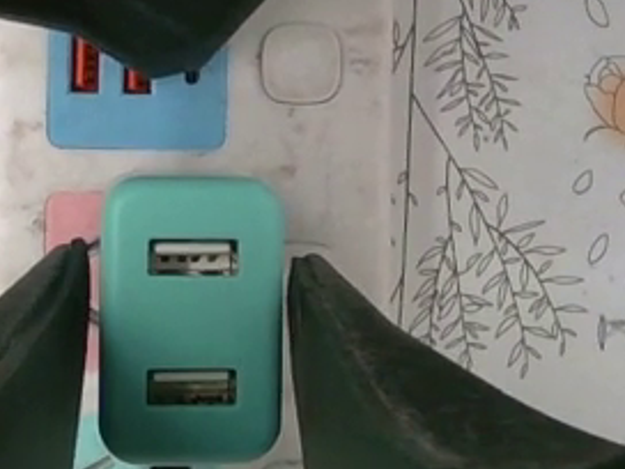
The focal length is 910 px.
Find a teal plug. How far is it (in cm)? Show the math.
Location: (189, 244)
Edges: (191, 178), (191, 460)
Apparent size = 460 - 178 = 282 px
True size ≈ 3.9 cm
Depth = focal length * true size / apparent size = 910 * 3.9 / 282 = 12.6 cm
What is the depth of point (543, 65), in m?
0.207
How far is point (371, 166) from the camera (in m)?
0.174
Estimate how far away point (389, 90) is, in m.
0.174
